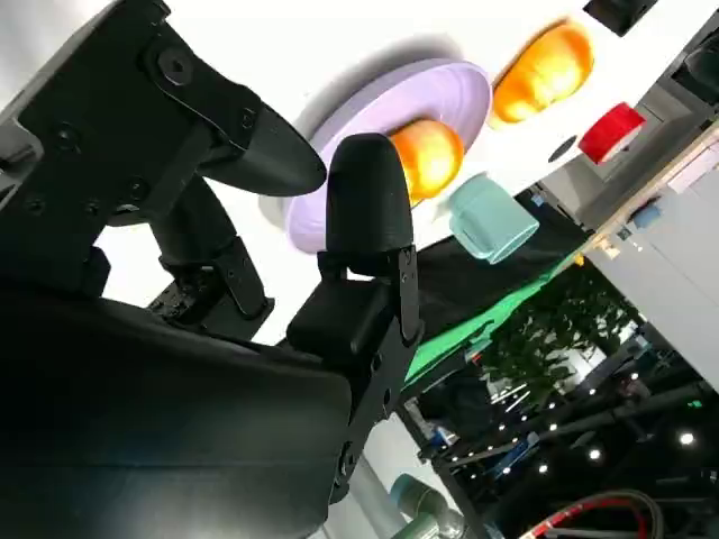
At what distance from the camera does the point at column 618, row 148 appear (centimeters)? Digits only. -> 74.3
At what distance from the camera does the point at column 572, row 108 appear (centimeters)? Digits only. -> 57.6
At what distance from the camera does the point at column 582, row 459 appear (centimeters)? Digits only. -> 421.1
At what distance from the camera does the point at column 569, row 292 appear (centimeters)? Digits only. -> 378.0
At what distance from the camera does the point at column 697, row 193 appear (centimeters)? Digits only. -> 218.1
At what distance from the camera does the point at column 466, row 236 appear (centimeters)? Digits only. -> 55.0
